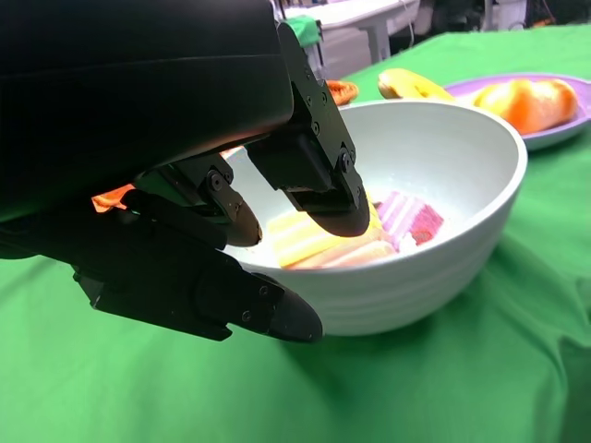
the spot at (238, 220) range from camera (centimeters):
18.3
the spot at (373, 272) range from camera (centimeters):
14.7
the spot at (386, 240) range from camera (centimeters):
21.7
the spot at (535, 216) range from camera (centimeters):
28.3
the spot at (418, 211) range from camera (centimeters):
23.5
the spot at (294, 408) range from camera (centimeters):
20.4
